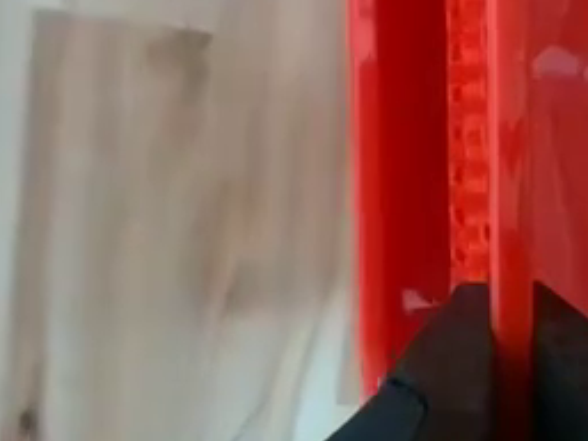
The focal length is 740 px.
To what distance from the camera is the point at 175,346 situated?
0.210 m

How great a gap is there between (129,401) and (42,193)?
0.060 meters

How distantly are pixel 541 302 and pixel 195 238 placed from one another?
12.8 centimetres

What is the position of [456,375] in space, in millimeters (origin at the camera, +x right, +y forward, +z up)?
(16, 73, -16)

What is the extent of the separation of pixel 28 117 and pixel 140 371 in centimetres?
7.2

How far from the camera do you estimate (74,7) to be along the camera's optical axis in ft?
0.652

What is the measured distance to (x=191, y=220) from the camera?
0.206 metres

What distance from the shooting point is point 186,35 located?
19.9 cm

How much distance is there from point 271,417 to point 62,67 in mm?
108

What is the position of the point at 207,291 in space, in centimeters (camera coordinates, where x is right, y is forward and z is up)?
(-2.2, 20.8, -1.9)

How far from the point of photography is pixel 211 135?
203mm

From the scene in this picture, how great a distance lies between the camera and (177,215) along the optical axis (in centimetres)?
20.6

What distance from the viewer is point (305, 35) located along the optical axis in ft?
0.653

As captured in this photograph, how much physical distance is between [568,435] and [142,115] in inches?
6.14

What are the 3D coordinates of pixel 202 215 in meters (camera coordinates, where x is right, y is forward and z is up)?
(-0.023, 0.206, 0.001)

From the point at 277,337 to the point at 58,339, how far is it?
0.057m

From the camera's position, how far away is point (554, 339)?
0.265ft

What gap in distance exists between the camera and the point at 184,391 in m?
0.212
